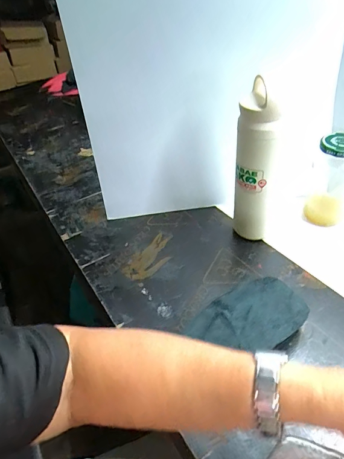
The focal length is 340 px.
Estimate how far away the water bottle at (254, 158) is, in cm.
47.6
